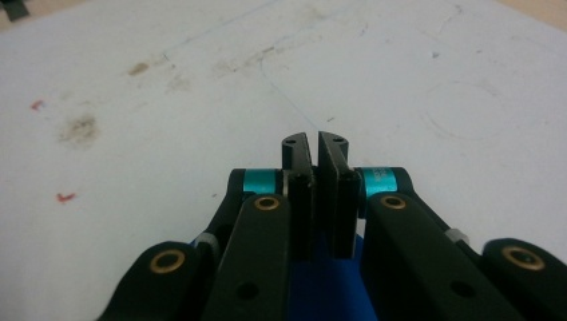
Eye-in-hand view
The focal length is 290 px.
Point 349,99 appears at a camera distance of 7.9 inches.
Weighing point 412,214 against point 151,14 for camera distance, the nearer is point 412,214.
The camera depth at point 16,189 is 7.1 inches.
The distance from the camera to point 372,209 comes out to 2.9 inches.
